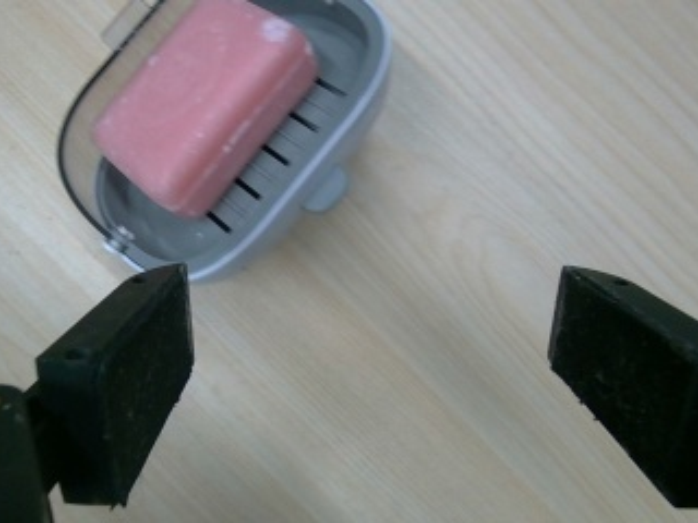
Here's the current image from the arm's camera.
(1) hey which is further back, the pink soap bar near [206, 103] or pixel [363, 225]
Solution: pixel [363, 225]
